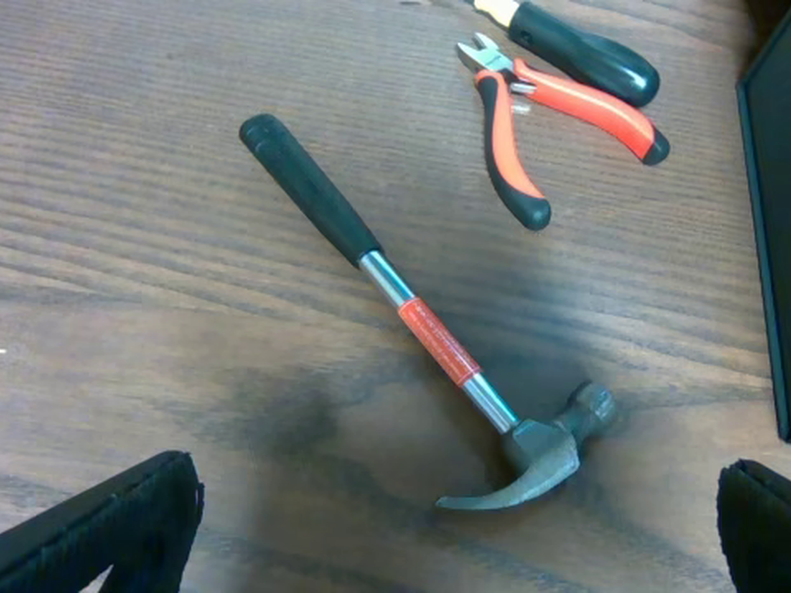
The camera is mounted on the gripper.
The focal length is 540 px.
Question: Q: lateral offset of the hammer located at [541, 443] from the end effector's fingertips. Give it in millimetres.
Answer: Approximately 25 millimetres to the right.

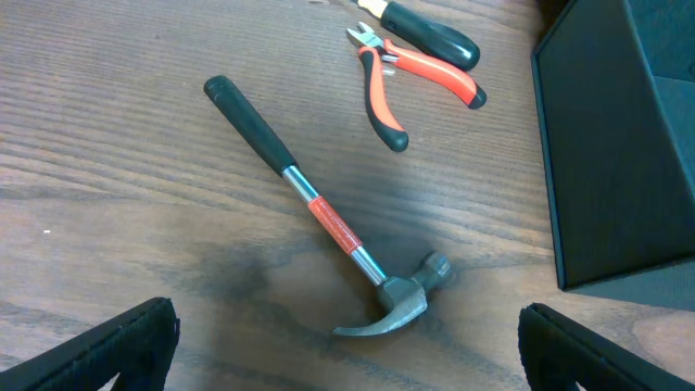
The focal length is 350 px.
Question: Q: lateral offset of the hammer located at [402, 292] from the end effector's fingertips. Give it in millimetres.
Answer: Approximately 25 millimetres to the right.

